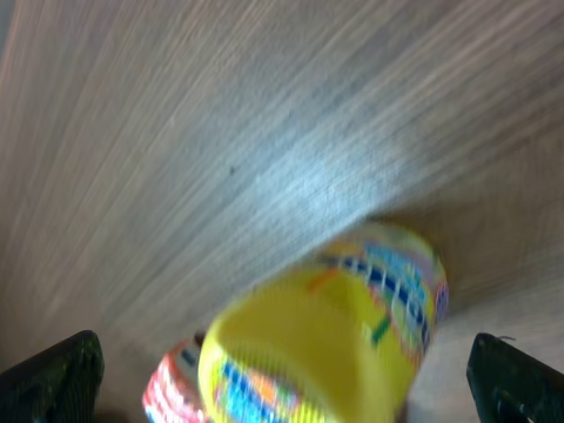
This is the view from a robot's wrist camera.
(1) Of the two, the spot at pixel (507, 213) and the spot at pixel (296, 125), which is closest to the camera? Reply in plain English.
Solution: The spot at pixel (507, 213) is closest.
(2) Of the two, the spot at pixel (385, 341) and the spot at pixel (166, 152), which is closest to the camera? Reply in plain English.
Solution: The spot at pixel (385, 341) is closest.
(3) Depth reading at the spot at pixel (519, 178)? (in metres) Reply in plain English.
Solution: It's 0.133 m away.
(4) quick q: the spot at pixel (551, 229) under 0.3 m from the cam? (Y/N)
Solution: Y.
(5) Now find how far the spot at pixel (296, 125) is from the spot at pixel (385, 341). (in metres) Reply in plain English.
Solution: They're about 0.110 m apart.
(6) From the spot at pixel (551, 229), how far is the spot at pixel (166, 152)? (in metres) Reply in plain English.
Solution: About 0.204 m apart.
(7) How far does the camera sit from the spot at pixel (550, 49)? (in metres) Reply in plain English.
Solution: That's 0.119 m.
